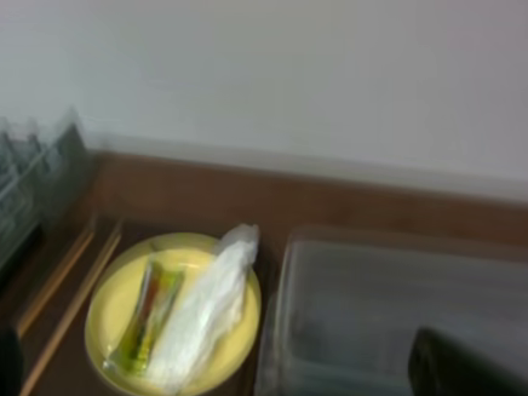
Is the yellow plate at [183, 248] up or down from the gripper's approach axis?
Down.
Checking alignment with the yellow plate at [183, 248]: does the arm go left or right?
Left.
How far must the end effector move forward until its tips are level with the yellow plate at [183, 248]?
367 mm.
